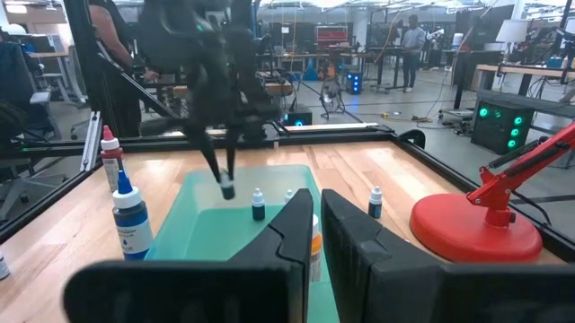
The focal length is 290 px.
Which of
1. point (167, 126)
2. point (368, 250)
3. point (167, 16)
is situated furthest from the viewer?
point (167, 126)

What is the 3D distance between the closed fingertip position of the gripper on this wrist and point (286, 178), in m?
0.357

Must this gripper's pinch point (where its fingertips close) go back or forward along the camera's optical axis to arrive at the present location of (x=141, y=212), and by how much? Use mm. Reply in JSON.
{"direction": "forward", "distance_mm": 179}

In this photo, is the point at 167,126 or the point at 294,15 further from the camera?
the point at 294,15

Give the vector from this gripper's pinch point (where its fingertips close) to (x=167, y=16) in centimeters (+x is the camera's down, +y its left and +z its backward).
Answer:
(-16.1, 12.8, -17.2)

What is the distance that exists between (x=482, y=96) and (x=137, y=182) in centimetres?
403.6

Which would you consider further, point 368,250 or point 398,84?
point 398,84

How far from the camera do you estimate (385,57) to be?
4445 millimetres

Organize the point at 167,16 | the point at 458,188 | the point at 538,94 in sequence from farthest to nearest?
the point at 538,94 > the point at 458,188 > the point at 167,16

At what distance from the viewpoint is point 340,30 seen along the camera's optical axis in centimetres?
407.7

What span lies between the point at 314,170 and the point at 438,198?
0.248 m

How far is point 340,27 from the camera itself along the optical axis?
4.059 meters

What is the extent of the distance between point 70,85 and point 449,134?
5.050 m

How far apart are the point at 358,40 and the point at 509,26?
179.8 cm

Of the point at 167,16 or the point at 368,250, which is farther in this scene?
the point at 167,16

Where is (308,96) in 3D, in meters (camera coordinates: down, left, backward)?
(-0.896, -0.284, -3.962)

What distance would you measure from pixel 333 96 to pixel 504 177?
3864 millimetres

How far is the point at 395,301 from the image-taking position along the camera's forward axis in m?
0.050

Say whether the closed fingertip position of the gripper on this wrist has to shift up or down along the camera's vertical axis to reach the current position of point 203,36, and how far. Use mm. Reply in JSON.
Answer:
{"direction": "up", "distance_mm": 145}

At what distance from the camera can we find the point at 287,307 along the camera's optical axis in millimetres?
36

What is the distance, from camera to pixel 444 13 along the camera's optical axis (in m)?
4.109

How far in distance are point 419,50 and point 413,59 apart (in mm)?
140

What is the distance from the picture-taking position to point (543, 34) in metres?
2.902

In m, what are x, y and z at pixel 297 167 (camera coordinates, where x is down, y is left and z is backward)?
(0.008, -0.016, -0.458)

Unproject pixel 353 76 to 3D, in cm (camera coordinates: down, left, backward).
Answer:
(-129.4, -99.4, -438.8)

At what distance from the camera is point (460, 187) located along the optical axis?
1.717 ft

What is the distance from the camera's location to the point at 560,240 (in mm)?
361
